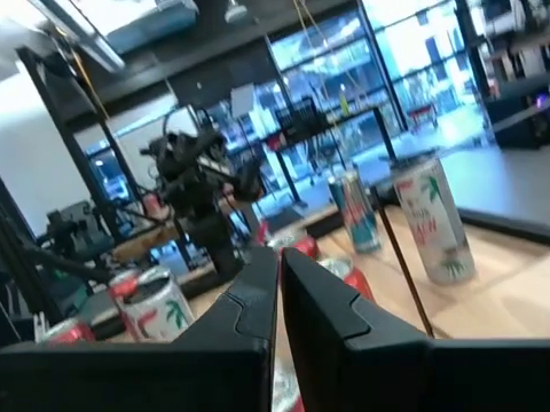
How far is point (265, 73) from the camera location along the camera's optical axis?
431.8 centimetres

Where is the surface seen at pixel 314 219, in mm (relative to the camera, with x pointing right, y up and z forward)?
(93, -31, 905)

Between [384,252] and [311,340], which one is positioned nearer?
[311,340]

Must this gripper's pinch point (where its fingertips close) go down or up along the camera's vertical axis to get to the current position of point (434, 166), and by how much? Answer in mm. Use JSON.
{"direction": "up", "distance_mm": 62}

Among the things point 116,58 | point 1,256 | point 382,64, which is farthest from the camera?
point 382,64

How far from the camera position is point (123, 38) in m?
3.921

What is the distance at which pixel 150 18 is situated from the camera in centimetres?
392.6

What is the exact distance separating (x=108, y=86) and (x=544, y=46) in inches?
168.80

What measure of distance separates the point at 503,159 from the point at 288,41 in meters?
2.566

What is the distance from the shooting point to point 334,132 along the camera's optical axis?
4494 millimetres

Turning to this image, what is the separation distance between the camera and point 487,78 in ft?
12.500

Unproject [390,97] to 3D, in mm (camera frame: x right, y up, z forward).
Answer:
(1362, 1290, 4502)

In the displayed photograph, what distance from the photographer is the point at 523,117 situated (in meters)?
3.120

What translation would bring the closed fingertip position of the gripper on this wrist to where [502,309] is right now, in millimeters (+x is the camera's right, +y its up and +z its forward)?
(186, -69, 211)

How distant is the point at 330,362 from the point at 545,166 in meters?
3.285

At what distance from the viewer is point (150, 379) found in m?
0.034

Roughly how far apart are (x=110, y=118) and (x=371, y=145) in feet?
10.152

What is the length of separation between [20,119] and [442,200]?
4.430 m

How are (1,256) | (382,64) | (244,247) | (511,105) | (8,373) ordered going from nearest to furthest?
(8,373) < (1,256) < (244,247) < (511,105) < (382,64)

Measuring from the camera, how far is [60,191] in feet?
12.704

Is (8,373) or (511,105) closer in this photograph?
(8,373)

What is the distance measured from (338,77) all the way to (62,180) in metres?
3.331

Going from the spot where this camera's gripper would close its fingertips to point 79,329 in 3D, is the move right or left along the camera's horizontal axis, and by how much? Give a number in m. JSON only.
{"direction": "left", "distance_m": 0.272}

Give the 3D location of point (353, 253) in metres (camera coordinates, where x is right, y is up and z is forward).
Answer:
(0.134, -0.082, 0.654)

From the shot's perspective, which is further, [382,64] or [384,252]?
[382,64]

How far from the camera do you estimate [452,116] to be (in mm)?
4547

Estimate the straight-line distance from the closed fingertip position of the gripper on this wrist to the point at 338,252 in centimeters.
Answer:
59.1
